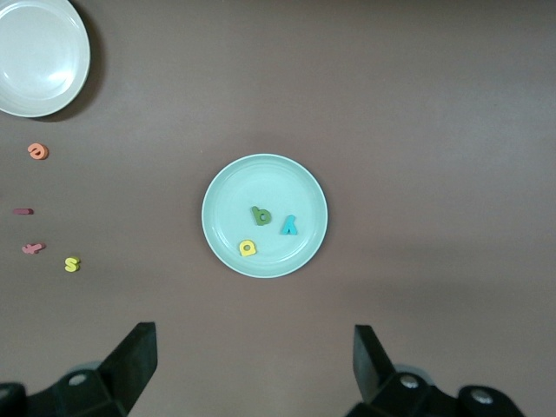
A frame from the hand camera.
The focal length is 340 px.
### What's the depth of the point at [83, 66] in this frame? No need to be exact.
51cm

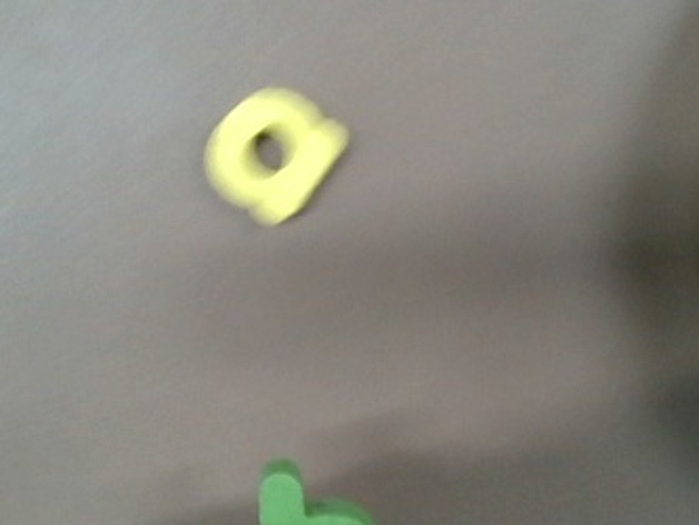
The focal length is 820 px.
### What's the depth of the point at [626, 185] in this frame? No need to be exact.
20cm

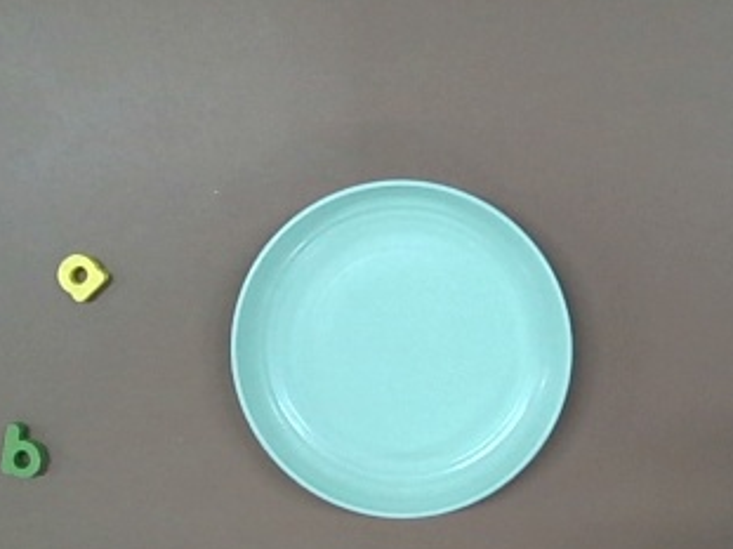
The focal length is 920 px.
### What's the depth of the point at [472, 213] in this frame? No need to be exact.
53cm

